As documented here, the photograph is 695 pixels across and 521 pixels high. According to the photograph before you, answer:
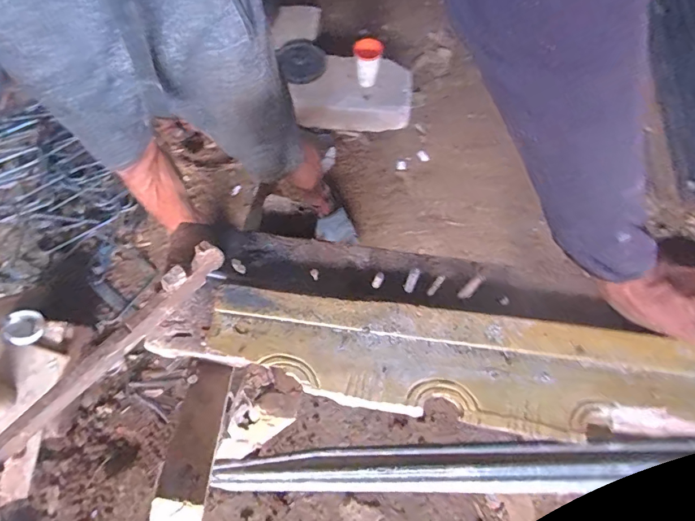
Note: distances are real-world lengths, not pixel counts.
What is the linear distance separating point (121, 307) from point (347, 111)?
0.878 meters

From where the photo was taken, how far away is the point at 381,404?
33.5cm

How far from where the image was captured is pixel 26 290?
117.2cm

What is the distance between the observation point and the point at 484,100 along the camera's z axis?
1.484m

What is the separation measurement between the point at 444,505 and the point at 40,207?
1.322 meters

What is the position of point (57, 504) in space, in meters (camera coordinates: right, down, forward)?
(-0.644, 0.542, 0.965)

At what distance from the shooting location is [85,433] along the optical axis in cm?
102.7

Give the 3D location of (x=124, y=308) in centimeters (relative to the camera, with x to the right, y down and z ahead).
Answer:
(-59.9, 12.8, 116.9)

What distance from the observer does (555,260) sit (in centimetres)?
123.5

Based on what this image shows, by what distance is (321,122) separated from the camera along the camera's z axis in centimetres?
143.0

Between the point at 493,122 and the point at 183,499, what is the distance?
1.408 meters

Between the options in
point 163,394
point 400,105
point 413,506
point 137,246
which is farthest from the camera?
point 400,105

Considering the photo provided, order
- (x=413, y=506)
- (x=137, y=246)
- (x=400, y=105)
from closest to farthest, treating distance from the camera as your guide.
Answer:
(x=413, y=506) → (x=137, y=246) → (x=400, y=105)

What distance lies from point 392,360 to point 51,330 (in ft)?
3.189

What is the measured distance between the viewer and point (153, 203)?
0.894m

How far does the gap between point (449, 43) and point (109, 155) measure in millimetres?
1294

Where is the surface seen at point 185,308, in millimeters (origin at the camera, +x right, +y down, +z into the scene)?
(-137, 40, 369)

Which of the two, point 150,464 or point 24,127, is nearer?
point 150,464

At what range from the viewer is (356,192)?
4.639ft

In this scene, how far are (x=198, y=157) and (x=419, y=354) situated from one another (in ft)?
3.973

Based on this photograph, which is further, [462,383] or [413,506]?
[413,506]

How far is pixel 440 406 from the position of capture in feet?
3.327
